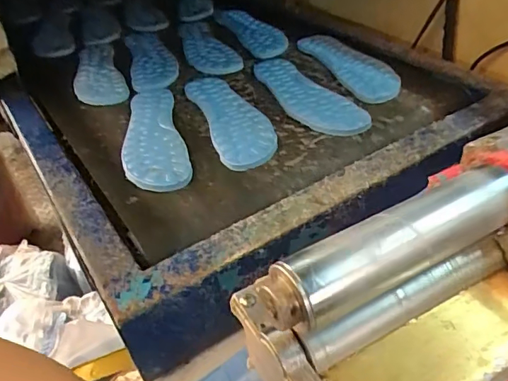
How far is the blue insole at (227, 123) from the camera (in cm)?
66.8
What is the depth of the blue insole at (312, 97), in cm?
70.6
